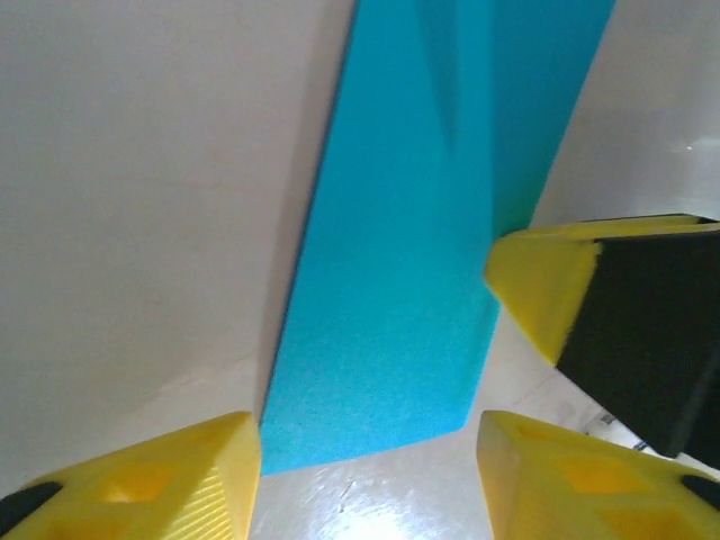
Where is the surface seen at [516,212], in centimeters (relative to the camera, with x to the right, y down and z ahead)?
(5.7, -2.1, 16.1)

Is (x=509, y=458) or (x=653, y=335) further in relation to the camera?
(x=653, y=335)

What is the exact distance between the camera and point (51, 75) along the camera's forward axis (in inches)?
2.75

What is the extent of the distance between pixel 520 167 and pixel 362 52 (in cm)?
7.7

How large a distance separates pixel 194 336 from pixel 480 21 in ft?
0.367

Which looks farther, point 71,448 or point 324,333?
point 324,333

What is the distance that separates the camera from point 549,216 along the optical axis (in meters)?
0.178

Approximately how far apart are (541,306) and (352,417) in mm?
69

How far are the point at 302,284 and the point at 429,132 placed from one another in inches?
2.15

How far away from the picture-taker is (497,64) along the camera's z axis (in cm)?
13.1

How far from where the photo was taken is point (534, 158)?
157 mm

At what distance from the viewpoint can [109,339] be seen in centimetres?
8.9

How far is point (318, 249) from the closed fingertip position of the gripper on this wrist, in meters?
0.046

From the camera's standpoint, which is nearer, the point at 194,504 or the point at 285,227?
the point at 194,504

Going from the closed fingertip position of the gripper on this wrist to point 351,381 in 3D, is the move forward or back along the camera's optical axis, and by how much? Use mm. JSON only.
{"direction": "forward", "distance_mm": 44}

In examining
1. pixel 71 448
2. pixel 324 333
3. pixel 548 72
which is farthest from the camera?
pixel 548 72

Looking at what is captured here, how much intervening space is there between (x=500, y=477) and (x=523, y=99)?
0.381ft

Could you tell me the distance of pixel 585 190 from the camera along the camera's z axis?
0.191 m

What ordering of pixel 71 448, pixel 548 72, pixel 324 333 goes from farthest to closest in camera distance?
pixel 548 72 > pixel 324 333 > pixel 71 448

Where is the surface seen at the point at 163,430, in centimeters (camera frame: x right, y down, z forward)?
(-4.6, 3.8, 10.3)

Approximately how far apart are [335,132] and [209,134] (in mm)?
30

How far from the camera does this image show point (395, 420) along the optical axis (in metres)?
0.158

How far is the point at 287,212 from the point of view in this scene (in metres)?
0.104

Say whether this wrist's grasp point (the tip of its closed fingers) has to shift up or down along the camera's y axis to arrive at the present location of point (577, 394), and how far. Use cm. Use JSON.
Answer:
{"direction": "down", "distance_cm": 4.1}

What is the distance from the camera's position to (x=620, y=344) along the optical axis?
109 mm

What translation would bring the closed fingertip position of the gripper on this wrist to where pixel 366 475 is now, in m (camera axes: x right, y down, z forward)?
(0.000, 0.039, 0.065)

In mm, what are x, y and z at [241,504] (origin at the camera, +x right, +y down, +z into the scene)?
(-22, 43, 81)
